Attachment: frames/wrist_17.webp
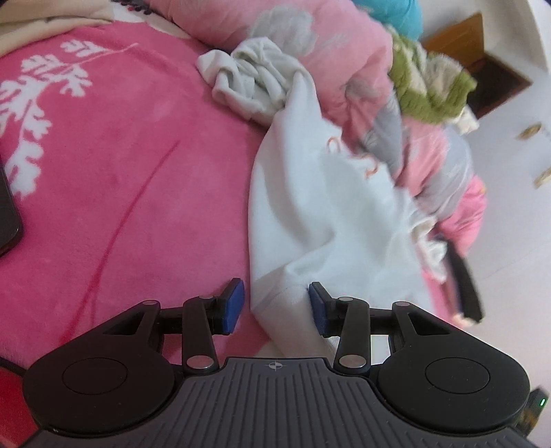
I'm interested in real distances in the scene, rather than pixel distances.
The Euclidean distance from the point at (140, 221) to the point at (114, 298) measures four centimetres.
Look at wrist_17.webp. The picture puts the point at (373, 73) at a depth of thirty-seven centimetres.
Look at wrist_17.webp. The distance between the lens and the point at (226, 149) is twenty-one centimetres.
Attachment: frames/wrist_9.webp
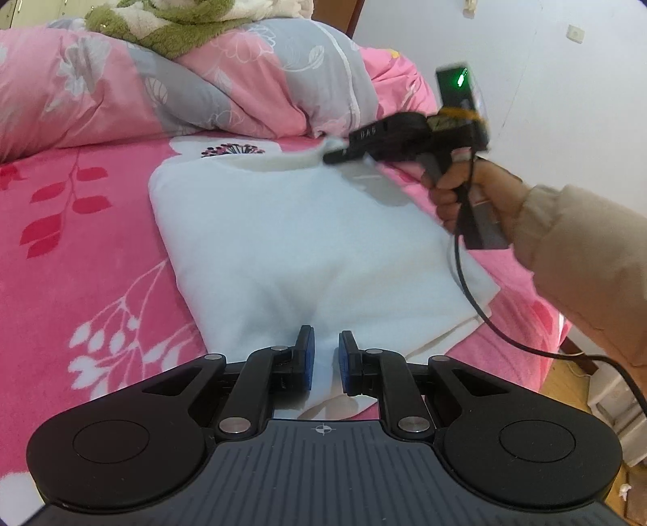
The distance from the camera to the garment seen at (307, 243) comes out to twenty centimetres.
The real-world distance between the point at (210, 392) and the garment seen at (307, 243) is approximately fourteen centimetres.
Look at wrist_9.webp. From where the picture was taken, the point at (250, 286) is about seventeen centimetres away.
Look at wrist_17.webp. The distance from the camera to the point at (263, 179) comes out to twenty-one centimetres.
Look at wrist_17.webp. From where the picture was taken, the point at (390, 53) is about thirty-four centimetres away.
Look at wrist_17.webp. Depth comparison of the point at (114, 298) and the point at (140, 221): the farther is the point at (140, 221).
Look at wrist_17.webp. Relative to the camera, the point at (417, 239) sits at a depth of fifty-six centimetres.
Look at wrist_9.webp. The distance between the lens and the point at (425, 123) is twenty-two centimetres.
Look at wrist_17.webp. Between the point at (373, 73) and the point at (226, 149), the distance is thirty-three centimetres.
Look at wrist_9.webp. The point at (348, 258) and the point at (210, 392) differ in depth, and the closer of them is the point at (210, 392).
